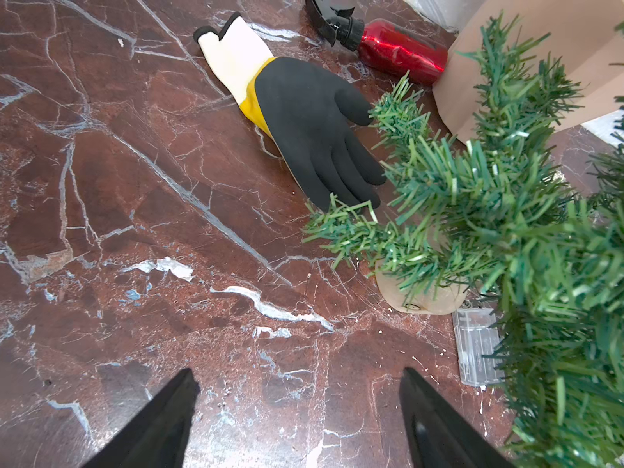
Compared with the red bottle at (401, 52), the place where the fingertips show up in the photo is lower.
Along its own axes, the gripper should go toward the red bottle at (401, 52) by 0.133 meters to the right and 0.129 meters up.
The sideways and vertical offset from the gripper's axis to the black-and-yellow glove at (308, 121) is 0.013 meters to the right and 0.062 meters up.
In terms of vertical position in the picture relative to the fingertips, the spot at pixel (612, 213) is further up.
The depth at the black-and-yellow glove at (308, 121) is 0.269 meters.
